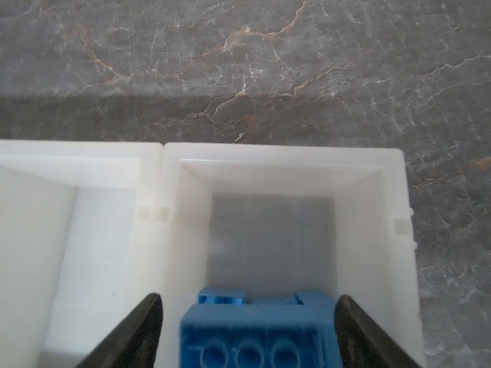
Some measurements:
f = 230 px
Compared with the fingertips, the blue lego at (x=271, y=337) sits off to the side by 1.0 cm to the right.
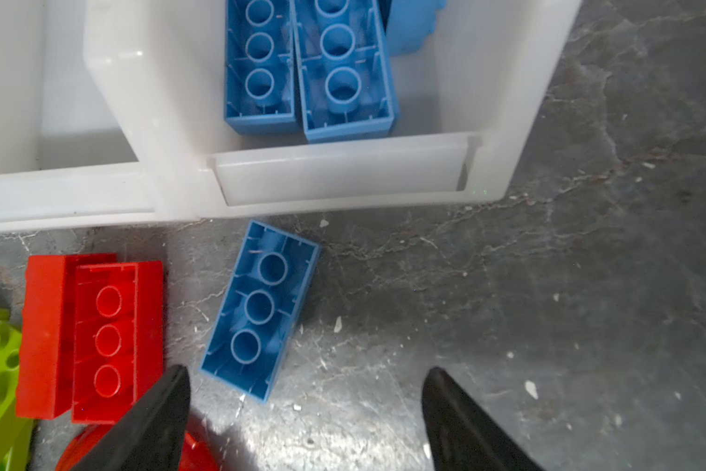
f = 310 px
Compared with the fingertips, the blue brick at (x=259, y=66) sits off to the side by 2.0 cm to the left.
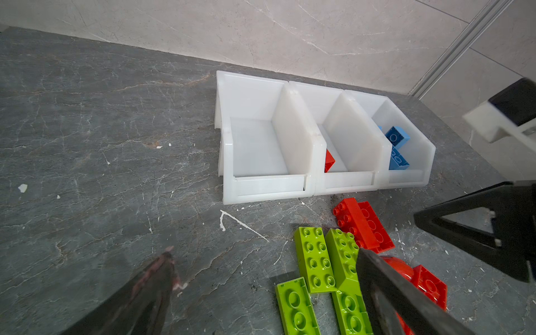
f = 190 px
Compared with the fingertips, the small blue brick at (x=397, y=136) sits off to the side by 25.0 cm to the right.
